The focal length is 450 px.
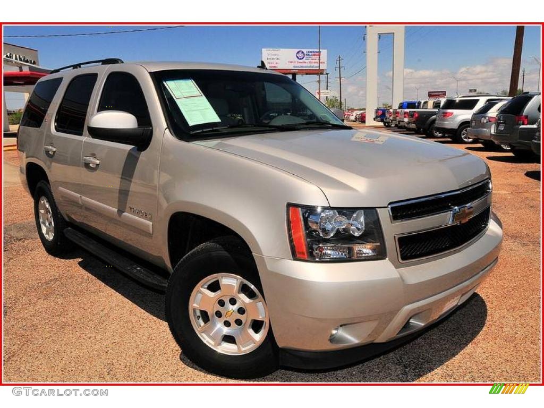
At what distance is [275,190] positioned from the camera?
2215mm

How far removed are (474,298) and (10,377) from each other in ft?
11.0

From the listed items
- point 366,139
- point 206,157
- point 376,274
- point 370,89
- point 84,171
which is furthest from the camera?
point 370,89

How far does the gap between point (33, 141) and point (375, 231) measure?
4.04 metres

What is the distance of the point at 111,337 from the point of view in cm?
315

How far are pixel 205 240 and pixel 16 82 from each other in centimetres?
2915

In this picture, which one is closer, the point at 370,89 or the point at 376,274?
the point at 376,274

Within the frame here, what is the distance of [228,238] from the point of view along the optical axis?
2492mm

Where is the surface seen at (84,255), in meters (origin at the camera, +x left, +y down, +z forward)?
(2.06, 0.56, 4.95)

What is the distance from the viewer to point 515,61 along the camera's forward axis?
74.2ft

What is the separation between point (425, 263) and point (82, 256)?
12.7 feet

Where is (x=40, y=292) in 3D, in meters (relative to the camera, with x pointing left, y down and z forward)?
(2.04, 0.78, 3.96)

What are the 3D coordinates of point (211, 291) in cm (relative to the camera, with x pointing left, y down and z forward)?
(35, 51, 261)

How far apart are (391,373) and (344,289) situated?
0.96 meters

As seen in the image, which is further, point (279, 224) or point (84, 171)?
point (84, 171)

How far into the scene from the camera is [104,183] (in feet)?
11.4

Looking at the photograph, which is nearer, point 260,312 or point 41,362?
point 260,312

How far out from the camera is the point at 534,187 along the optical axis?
8039mm

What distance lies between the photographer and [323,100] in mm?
62844

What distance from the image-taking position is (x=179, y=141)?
9.23ft

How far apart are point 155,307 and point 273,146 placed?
5.82ft

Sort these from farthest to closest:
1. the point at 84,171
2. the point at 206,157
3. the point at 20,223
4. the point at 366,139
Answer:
the point at 20,223 → the point at 84,171 → the point at 366,139 → the point at 206,157

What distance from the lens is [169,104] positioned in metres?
3.07
